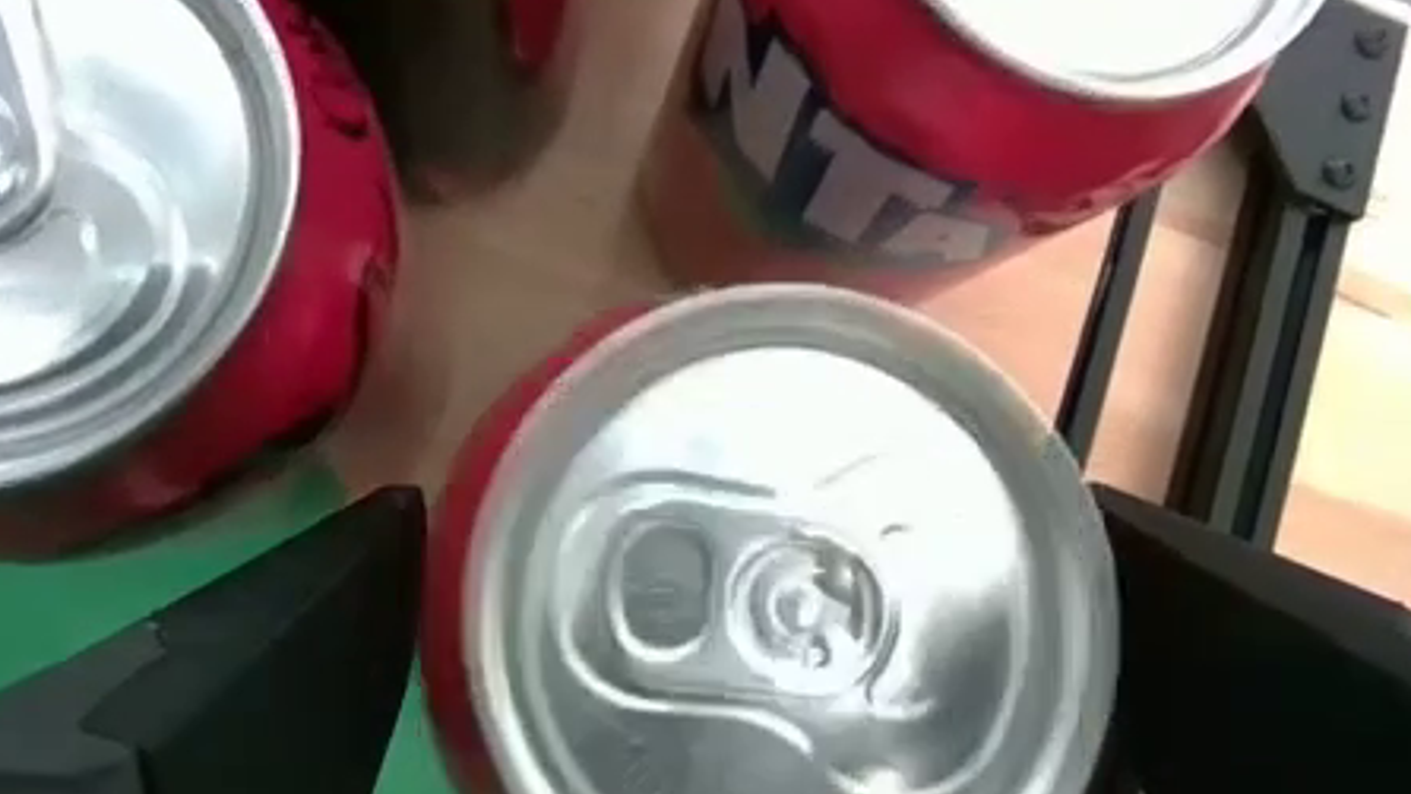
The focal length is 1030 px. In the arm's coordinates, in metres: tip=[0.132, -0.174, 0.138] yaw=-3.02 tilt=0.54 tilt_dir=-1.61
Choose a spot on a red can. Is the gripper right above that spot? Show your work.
Red can: pixel (767, 589)
Spot straight below the gripper: (769, 540)
Offset right in the image: about -0.005 m
Offset up in the image: about -0.004 m
Image right, in the arm's axes = (cos(yaw), sin(yaw)) = (cos(-3.02), sin(-3.02)) = (-0.993, -0.121)
Image up, in the arm's axes = (-sin(yaw), cos(yaw)) = (0.121, -0.993)
Move = offset right * image right + offset up * image up = -0.005 * (-0.993, -0.121) + (-0.004) * (0.121, -0.993) = (0.004, 0.005) m
New position = tip + move = (0.132, -0.174) + (0.004, 0.005) = (0.136, -0.169) m
Length of the move = sqrt(0.004^2 + 0.005^2) = 0.006 m
Lined up (within 0.02 m)? 0.006 < 0.02, so yes
